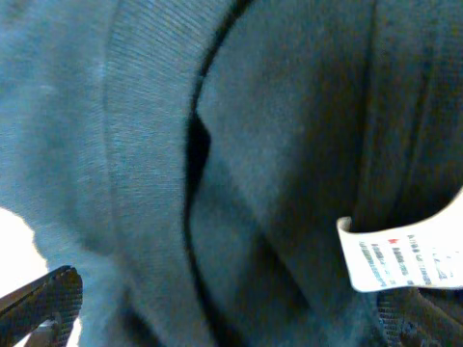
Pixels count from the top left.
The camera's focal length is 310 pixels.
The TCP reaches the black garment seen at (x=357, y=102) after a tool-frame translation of 34 mm right, 53 mm up and 13 mm forward.
